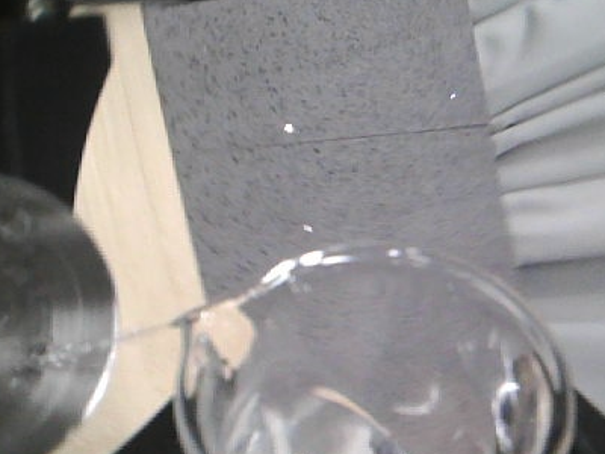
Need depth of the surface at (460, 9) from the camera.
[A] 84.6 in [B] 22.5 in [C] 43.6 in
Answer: [B]
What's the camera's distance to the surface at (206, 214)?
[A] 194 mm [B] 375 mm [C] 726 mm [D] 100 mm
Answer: [B]
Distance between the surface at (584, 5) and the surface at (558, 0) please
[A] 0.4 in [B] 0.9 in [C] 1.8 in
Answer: [B]
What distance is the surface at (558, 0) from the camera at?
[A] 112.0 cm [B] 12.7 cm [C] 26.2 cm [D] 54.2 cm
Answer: [D]
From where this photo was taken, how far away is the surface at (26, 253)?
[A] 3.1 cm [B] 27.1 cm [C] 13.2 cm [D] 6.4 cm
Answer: [C]
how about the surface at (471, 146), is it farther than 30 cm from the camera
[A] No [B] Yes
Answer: [B]
